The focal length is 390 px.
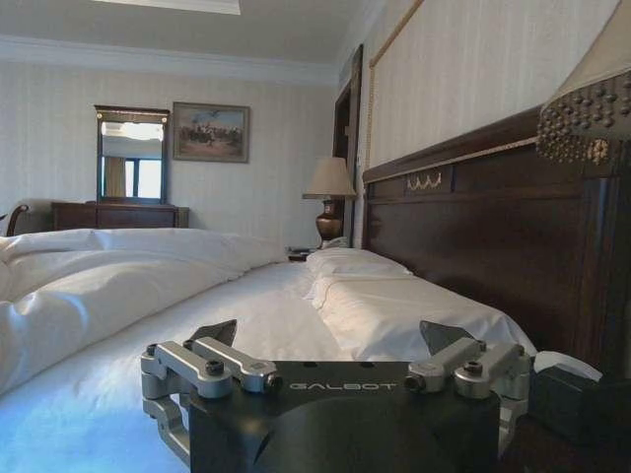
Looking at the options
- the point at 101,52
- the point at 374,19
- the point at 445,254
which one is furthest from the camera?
the point at 101,52

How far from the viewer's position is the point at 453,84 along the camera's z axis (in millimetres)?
1512

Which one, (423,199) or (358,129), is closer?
(423,199)

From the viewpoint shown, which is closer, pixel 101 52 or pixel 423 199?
pixel 423 199

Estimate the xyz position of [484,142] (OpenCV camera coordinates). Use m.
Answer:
(0.534, -0.298, 1.183)

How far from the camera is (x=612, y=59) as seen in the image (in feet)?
1.12

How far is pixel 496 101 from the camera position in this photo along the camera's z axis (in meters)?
1.22

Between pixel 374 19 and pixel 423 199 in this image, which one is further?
pixel 374 19

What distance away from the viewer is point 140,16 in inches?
128.38

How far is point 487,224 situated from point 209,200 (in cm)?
346.3

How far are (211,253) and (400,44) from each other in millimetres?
1578

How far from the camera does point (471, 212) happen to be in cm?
125.9

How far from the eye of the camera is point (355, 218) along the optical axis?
10.079 feet

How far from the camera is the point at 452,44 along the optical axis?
1.54 metres

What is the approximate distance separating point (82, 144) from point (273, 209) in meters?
2.10

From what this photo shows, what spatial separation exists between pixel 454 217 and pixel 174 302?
3.315 feet

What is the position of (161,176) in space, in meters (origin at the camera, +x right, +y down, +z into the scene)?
(-1.585, -0.659, 4.077)

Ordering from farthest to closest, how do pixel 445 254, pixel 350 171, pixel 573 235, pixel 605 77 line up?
pixel 350 171, pixel 445 254, pixel 573 235, pixel 605 77

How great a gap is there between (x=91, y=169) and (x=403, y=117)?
134.87 inches

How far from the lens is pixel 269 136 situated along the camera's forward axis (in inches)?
165.69

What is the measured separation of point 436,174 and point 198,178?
317.1cm

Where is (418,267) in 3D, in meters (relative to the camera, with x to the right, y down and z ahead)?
(0.472, 0.126, 1.700)

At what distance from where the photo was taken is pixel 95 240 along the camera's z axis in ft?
3.86
